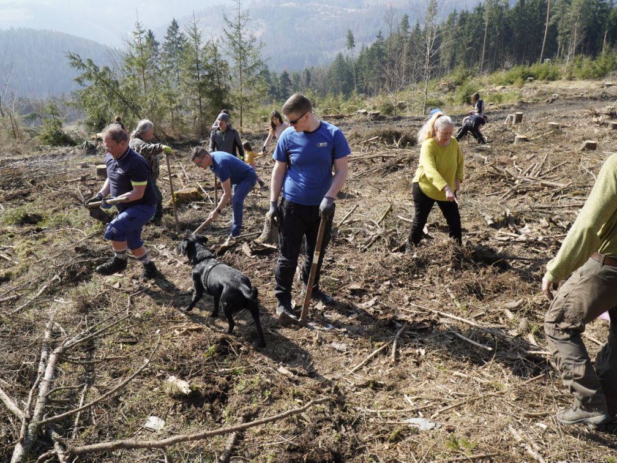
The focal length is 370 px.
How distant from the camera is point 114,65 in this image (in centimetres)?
1729

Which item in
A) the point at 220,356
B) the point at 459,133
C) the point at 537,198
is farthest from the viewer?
the point at 459,133

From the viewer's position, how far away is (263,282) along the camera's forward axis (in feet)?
16.9

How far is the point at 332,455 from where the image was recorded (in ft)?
8.79

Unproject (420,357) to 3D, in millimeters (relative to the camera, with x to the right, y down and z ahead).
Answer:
(1106, 1258, 3683)

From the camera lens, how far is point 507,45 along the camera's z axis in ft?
217

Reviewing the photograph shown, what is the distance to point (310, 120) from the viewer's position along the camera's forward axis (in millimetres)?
3590

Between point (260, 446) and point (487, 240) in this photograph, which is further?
point (487, 240)

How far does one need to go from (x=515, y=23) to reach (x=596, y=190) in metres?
78.5

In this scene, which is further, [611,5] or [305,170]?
[611,5]

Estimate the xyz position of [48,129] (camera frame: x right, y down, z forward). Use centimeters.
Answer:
(-1305, -510, 1777)

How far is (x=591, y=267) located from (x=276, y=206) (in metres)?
2.76

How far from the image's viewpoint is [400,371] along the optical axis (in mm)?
3505

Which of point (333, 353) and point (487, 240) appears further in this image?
point (487, 240)

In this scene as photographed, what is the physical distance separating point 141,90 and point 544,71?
34.2 meters

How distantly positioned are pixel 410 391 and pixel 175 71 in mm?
18760

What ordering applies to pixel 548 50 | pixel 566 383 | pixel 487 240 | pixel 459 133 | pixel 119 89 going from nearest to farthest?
pixel 566 383 → pixel 487 240 → pixel 459 133 → pixel 119 89 → pixel 548 50

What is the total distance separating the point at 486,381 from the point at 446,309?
47.6 inches

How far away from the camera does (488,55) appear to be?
219ft

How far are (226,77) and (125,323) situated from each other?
16228 mm

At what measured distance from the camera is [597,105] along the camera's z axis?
2037 centimetres

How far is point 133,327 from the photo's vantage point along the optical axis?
4124 mm

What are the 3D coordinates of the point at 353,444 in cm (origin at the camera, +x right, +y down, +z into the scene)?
(34, 161, 278)
